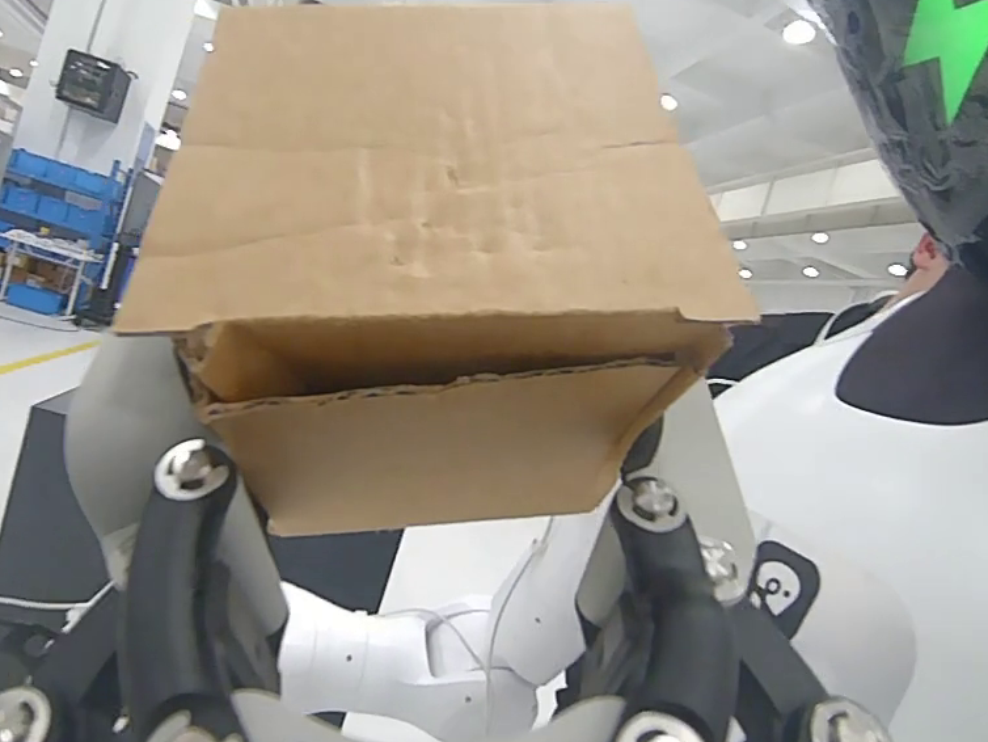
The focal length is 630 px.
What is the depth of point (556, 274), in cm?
8.6
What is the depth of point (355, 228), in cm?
9.1
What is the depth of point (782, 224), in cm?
777.2
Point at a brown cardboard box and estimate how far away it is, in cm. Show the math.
Location: (433, 257)
Edge pixels: (135, 270), (735, 267)
Size in pixels = √((735 - 135)² + (270 - 267)²) = 600 px
Real size ≈ 8.4 cm
Depth = focal length · real size / size in pixels = 630 · 8.4 / 600 = 8.8 cm
